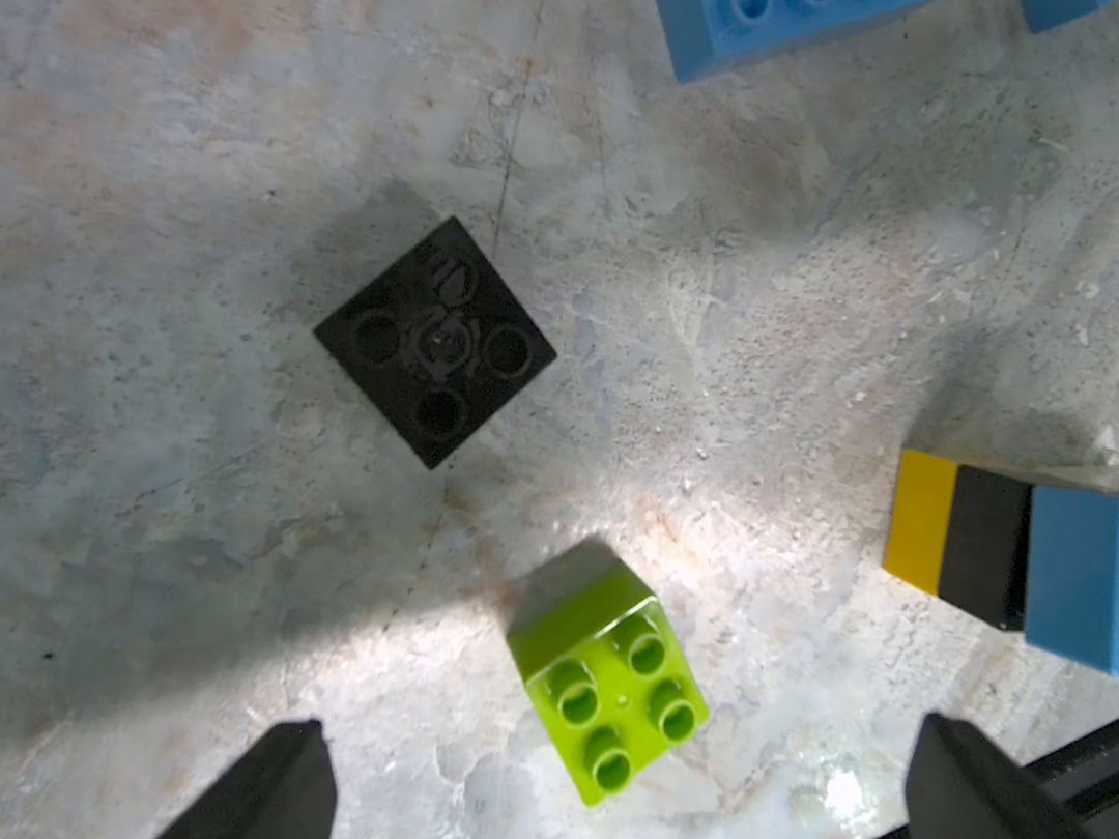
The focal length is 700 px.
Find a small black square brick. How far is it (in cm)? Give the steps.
Pixel: (438, 343)
Opposite edges: (383, 273), (496, 411)
Size in the image = √((496 − 383)² + (411 − 273)²) = 178 px
True size ≈ 3.1 cm
Distance from the camera = focal length × true size ÷ size in the image = 700 × 3.1 ÷ 178 = 12.2 cm
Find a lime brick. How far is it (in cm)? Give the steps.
Pixel: (598, 654)
Opposite edges: (542, 719), (679, 645)
Size in the image = √((679 − 542)² + (719 − 645)²) = 156 px
True size ≈ 3.0 cm
Distance from the camera = focal length × true size ÷ size in the image = 700 × 3.0 ÷ 156 = 13.5 cm
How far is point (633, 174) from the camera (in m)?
0.157
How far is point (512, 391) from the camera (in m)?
0.132
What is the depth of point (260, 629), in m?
0.138
